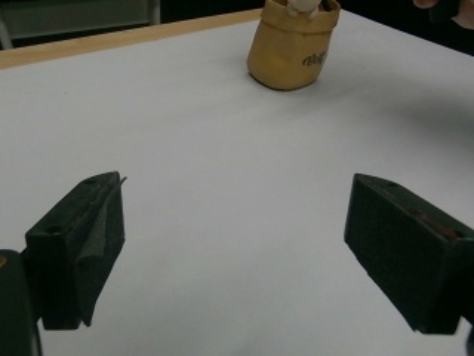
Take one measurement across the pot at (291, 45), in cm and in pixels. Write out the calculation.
Actual size ≈ 7.4 cm
Edges: (257, 30), (326, 51)
Size in pixels = sqrt((326 - 257)^2 + (51 - 30)^2) = 72 px
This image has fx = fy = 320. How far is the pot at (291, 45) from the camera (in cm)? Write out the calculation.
Depth = focal length * actual size / size in pixels = 320 * 7.4 / 72 = 32.9 cm
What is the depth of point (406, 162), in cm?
27.1
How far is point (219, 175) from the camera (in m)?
0.239
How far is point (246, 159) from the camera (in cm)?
25.5
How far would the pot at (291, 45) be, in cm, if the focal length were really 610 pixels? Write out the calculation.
Depth = focal length * actual size / size in pixels = 610 * 7.4 / 72 = 62.7 cm
